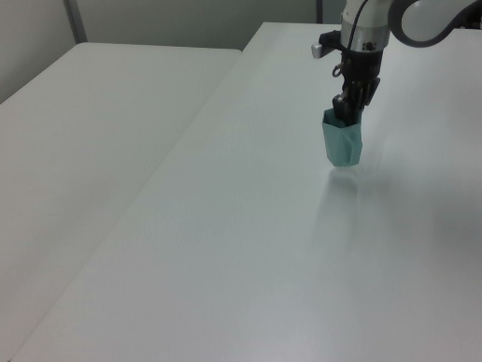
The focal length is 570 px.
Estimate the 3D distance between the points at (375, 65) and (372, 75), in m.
0.021
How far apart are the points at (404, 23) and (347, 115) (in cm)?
28.6
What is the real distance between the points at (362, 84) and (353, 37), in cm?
10.7
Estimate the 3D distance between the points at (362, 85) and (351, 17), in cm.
14.3
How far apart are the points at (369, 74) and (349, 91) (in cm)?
4.9
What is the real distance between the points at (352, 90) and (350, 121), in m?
0.083
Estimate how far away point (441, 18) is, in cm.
86.3
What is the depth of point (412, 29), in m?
0.880
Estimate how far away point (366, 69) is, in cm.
104.7
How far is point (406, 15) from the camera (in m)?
0.873
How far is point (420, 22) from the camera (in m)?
0.870
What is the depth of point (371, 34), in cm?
99.5
